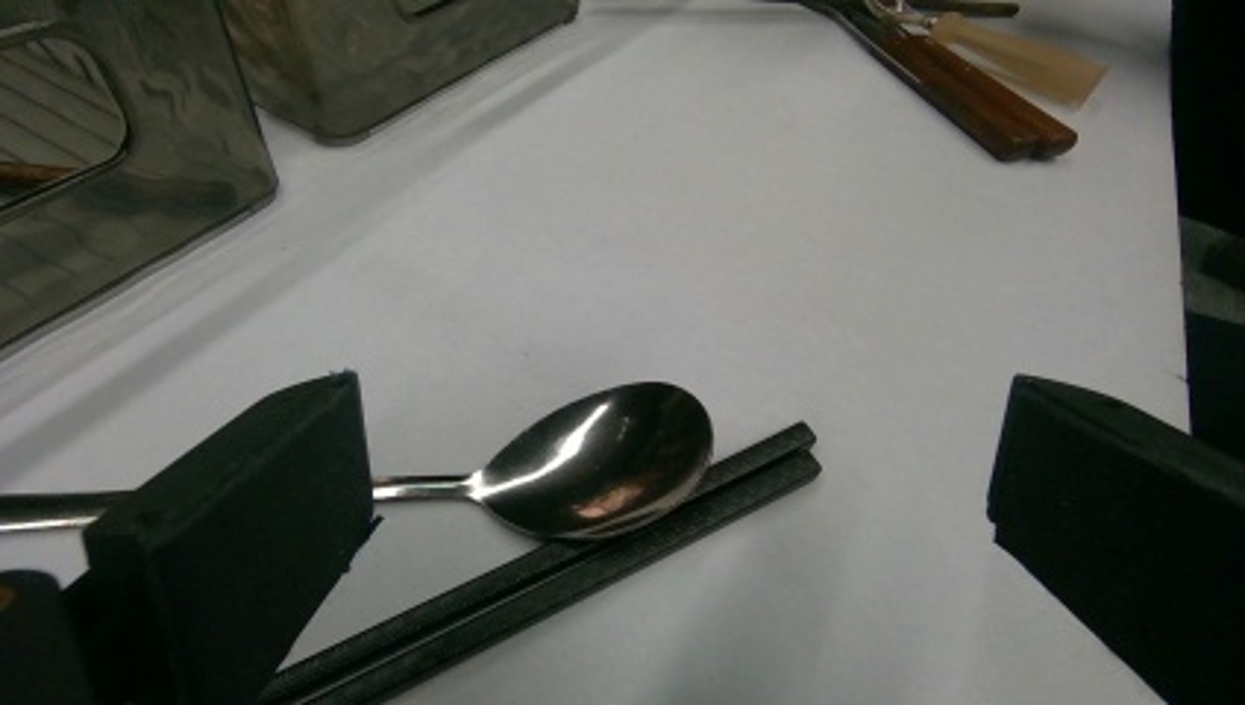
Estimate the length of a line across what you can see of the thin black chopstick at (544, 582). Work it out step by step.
Physical size ≈ 1.2 cm
Edges: (531, 554), (558, 610)
Apparent size = √((558 - 531)² + (610 - 554)²) = 62 px
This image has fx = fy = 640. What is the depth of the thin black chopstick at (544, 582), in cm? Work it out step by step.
Distance = focal length · physical size / apparent size = 640 · 1.2 / 62 = 12.4 cm
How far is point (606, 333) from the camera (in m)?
0.18
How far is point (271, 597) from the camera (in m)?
0.06
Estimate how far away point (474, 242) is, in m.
0.20
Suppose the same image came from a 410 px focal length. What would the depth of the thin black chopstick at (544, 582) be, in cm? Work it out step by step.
Distance = focal length · physical size / apparent size = 410 · 1.2 / 62 = 7.9 cm
